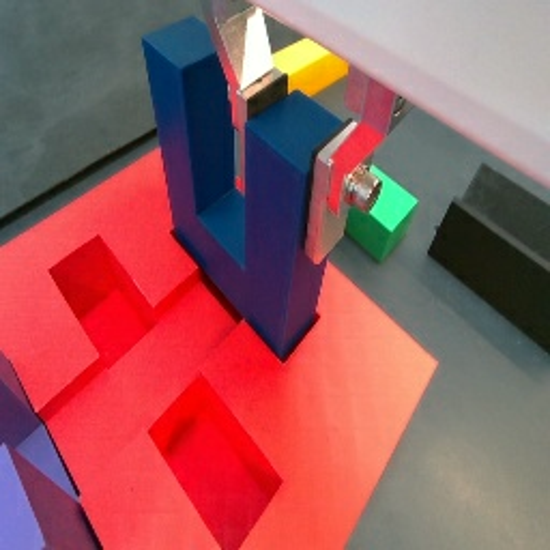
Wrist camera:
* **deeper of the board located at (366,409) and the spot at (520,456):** The spot at (520,456).
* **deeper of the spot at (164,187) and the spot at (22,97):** The spot at (22,97).
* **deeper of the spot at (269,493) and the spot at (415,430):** The spot at (415,430).
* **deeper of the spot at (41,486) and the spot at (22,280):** The spot at (22,280).
